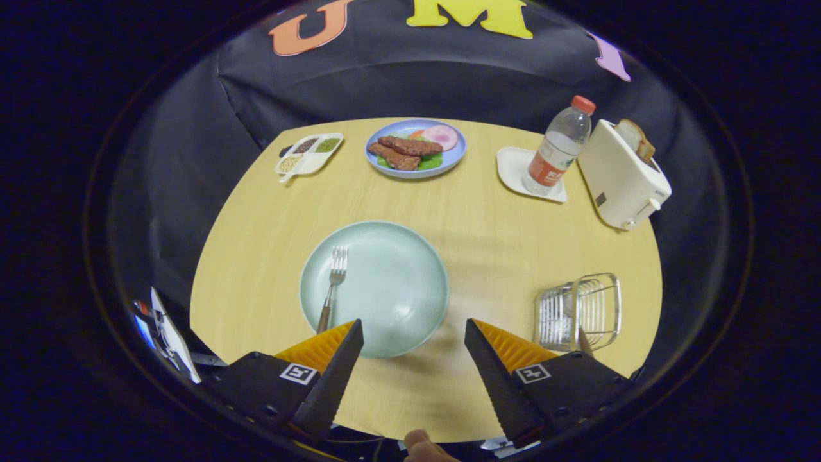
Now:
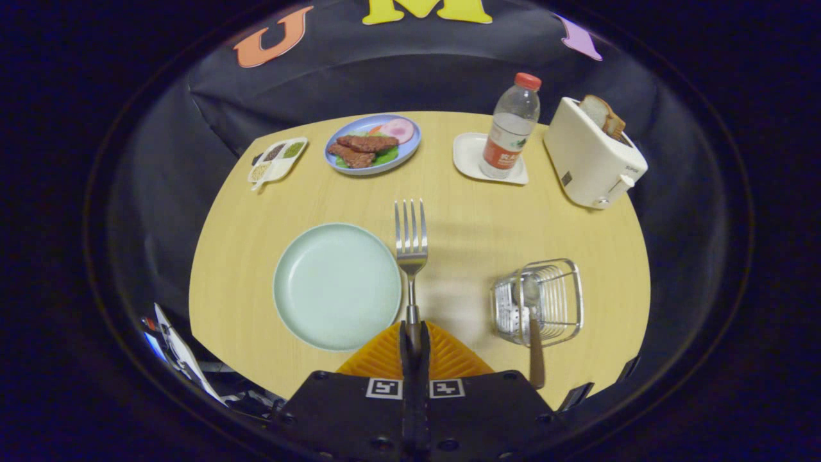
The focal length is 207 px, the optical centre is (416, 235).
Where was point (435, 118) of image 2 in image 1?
[475, 128]
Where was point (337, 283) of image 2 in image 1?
[375, 288]
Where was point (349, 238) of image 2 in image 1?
[392, 241]
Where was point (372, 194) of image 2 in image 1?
[416, 198]
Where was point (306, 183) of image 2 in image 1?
[343, 180]
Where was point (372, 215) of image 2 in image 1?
[416, 220]
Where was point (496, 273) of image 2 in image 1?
[536, 286]
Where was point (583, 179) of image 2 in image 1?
[616, 201]
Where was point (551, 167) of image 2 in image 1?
[585, 187]
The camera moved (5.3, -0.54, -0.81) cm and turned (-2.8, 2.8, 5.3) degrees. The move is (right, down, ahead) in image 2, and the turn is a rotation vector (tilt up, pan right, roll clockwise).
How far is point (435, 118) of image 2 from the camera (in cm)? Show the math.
Match in image 1: (475, 128)
Lens distortion: too large to triangulate
Depth by eye ≈ 44.7 cm
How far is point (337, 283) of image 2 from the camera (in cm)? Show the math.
Match in image 1: (375, 288)
Lens distortion: too large to triangulate
Depth by eye ≈ 28.0 cm
